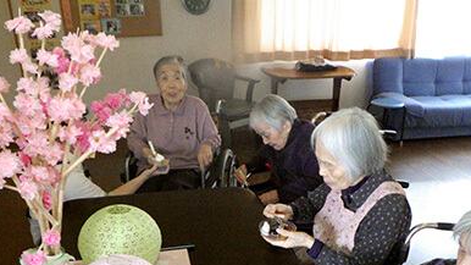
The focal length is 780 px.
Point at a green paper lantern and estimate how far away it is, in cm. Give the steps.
Position in the image: (120, 235)
Endpoints: (78, 236), (160, 233)
Size in the image = √((160 - 78)² + (236 - 233)²) = 82 px
Actual size ≈ 22.4 cm
Distance from the camera = focal length · actual size / size in the image = 780 · 22.4 / 82 = 213.1 cm
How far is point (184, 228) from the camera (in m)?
2.521
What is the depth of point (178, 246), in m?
2.395
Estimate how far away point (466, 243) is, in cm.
196.1
